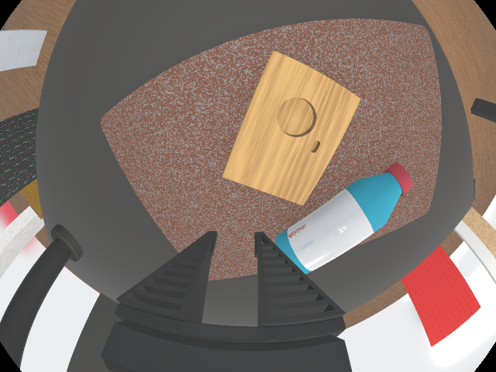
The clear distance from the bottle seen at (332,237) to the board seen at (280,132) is 1.1 centimeters.
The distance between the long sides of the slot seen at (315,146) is 0.6 centimeters.
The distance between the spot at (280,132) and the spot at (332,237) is 9.5 centimeters.
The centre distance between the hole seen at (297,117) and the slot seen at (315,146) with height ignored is 2.9 centimeters.
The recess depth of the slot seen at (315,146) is 0.6 centimeters.
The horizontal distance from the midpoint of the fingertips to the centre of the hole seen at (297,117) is 7.9 centimeters.
